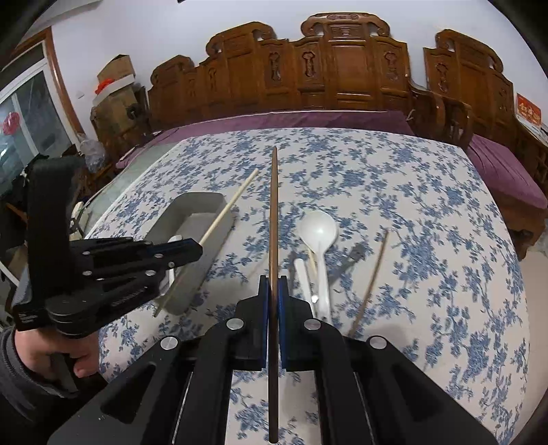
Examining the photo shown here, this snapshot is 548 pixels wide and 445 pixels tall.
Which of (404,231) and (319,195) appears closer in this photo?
(404,231)

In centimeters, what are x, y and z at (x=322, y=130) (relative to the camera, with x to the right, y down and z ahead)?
(15.1, -30.6, 58.2)

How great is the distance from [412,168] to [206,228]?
461mm

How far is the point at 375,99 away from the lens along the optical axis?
2.980ft

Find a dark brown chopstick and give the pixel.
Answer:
(274,205)

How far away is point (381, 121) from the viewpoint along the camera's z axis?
0.843 meters

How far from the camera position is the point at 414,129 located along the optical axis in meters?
0.728

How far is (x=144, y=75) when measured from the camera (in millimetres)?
1336

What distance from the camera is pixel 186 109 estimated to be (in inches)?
55.51

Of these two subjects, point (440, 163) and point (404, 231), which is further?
point (440, 163)

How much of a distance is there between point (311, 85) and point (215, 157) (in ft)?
2.833

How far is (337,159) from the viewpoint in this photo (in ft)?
1.499

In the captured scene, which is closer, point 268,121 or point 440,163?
point 440,163

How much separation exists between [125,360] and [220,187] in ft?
1.327

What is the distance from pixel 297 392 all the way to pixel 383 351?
17.6cm

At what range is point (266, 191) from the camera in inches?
16.54

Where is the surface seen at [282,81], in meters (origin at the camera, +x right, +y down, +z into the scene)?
(0.060, -0.918, 1.063)

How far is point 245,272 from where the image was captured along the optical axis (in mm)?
299
